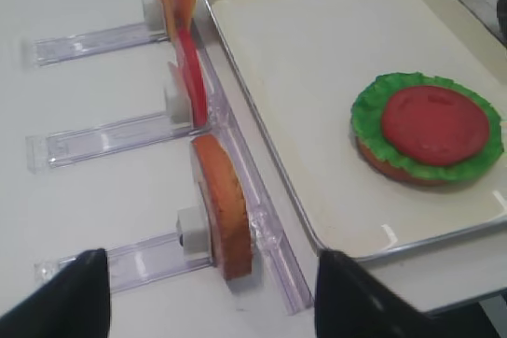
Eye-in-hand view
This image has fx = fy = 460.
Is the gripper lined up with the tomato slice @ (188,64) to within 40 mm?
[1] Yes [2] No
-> 1
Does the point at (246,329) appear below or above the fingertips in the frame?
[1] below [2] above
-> 1
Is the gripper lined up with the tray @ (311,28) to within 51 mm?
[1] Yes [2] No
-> 2
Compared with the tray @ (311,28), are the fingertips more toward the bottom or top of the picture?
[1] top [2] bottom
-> 2
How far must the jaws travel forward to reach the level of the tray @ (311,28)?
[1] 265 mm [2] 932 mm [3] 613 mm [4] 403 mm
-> 4
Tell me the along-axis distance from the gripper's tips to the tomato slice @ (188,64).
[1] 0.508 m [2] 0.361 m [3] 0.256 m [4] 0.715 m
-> 3
